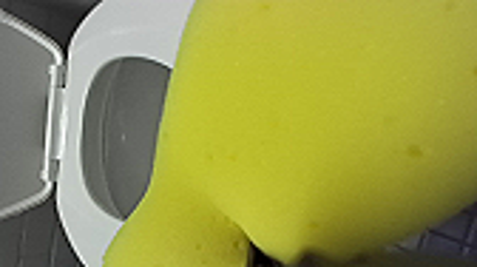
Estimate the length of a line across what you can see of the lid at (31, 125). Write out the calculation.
Real size ≈ 30.1 cm
Edge pixels: (31, 29), (31, 205)
Size in pixels = 205 - 29 = 176 px
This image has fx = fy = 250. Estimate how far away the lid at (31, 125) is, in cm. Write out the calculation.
Depth = focal length × real size / size in pixels = 250 × 30.1 / 176 = 42.8 cm
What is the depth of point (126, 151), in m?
0.46
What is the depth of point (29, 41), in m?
0.42
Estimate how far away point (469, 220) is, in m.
0.41
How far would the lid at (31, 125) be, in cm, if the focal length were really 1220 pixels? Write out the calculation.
Depth = focal length × real size / size in pixels = 1220 × 30.1 / 176 = 208.6 cm
